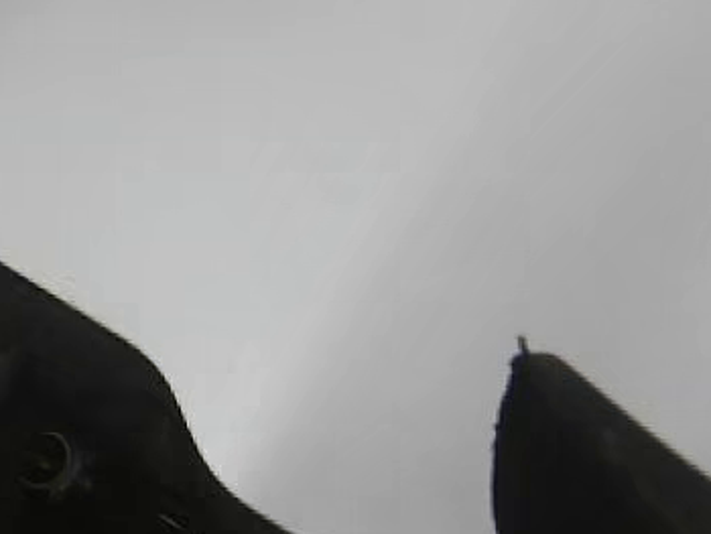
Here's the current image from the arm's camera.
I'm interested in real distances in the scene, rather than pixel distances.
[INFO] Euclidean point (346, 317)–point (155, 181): 8.0 centimeters.
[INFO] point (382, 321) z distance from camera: 31.6 centimeters.
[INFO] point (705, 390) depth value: 30.4 centimeters.
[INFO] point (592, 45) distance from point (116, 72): 16.0 centimeters.
